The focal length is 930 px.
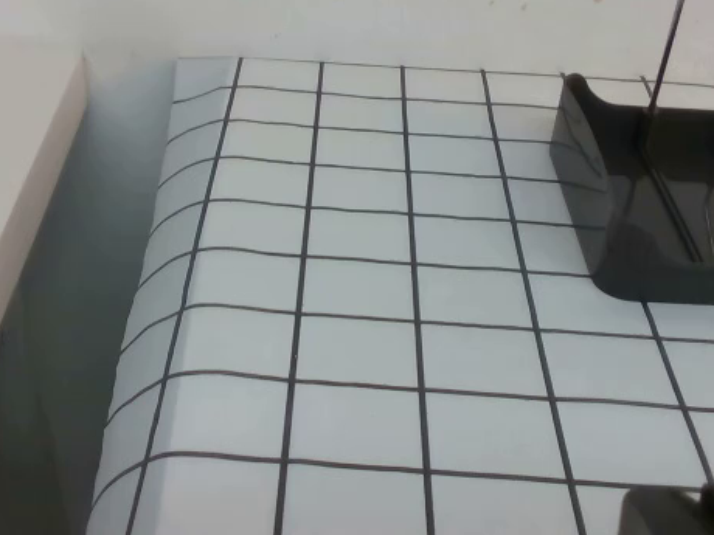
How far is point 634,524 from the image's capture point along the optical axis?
10.6 cm

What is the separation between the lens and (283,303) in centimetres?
40.4

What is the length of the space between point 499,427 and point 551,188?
179 mm

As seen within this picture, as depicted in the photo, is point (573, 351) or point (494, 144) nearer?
point (573, 351)

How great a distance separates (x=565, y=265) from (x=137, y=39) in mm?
303

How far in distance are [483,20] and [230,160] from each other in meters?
0.192

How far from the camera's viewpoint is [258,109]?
53.9 cm

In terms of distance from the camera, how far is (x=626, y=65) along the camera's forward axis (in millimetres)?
605

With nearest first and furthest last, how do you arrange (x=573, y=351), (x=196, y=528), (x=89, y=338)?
(x=196, y=528), (x=573, y=351), (x=89, y=338)

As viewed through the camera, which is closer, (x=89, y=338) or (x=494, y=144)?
(x=494, y=144)

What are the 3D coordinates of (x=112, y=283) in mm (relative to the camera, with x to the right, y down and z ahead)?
(-179, 11, 682)

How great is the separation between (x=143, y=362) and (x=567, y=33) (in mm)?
352

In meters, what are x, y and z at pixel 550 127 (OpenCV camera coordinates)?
(0.110, -0.079, 0.545)

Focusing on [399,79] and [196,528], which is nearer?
[196,528]

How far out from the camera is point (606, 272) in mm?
424

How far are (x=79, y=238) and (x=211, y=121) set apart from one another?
0.606 feet

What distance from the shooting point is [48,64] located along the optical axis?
0.557 m

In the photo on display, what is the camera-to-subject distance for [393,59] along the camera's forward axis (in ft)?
1.954

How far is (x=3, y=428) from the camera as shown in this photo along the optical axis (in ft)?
2.296

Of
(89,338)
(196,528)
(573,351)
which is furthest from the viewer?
(89,338)

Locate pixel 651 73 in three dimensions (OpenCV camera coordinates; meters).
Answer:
(0.185, -0.122, 0.609)

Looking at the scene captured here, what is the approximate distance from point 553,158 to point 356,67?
0.483ft

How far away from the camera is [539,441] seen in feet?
1.154
